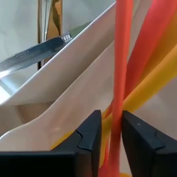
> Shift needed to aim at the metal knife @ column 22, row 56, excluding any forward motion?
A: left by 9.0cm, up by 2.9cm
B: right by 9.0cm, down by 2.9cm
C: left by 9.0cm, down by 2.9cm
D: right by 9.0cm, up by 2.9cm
A: left by 9.0cm, up by 2.9cm
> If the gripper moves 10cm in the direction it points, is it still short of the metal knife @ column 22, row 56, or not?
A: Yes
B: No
B: No
